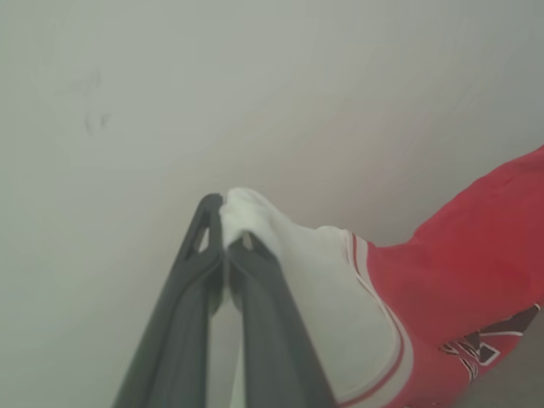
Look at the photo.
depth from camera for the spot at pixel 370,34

Roughly 35.2 cm.

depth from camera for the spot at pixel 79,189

Roughly 29.9 cm.

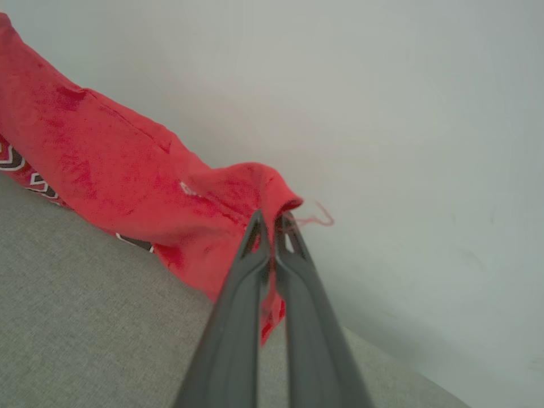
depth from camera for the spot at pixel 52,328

Roughly 20.0 cm.

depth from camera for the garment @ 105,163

Roughly 21.1 cm.

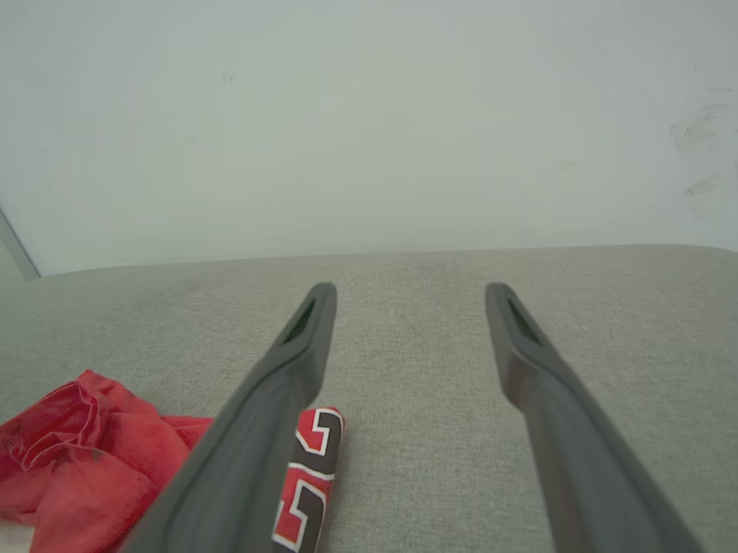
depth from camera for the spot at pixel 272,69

Roughly 61.7 cm.

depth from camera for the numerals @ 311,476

Roughly 20.4 cm.

